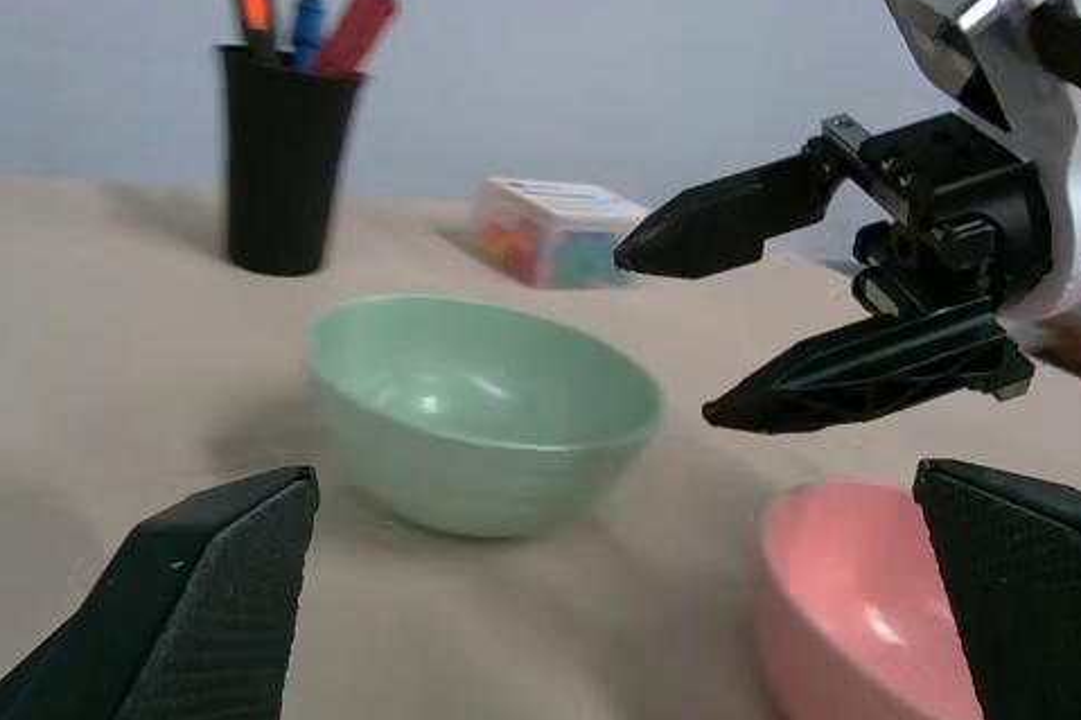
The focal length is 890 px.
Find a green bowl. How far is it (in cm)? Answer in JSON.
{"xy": [481, 414], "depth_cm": 37.3}
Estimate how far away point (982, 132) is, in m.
0.250
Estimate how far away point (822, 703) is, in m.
0.229
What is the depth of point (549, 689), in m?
0.260
